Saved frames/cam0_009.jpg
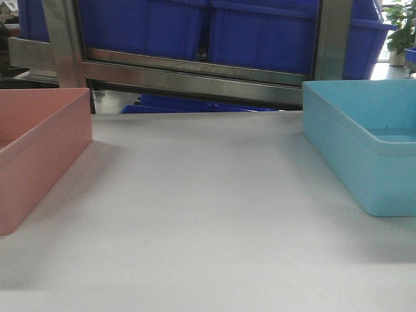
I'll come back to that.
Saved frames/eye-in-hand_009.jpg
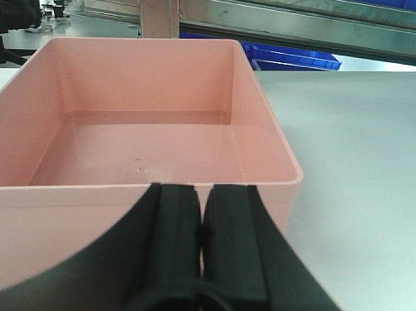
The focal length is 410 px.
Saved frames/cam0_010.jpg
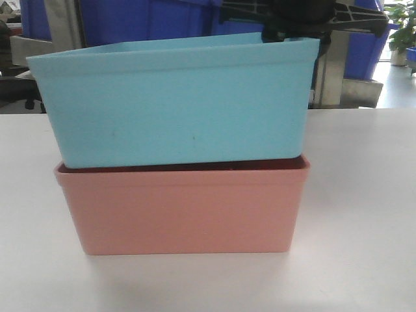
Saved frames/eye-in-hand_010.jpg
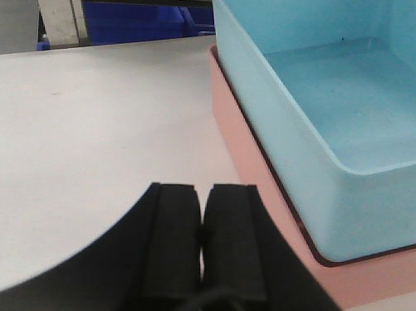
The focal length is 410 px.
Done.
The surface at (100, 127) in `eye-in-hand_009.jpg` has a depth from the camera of 509 mm.
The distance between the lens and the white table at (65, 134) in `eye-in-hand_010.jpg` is 462 mm.
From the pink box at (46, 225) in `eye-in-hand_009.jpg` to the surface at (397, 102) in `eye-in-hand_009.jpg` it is 557 mm.
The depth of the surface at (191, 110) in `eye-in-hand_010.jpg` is 498 mm.
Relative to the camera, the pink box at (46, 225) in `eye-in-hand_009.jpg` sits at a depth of 260 mm.
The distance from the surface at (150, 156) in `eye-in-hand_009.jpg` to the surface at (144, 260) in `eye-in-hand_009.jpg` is 380 mm.
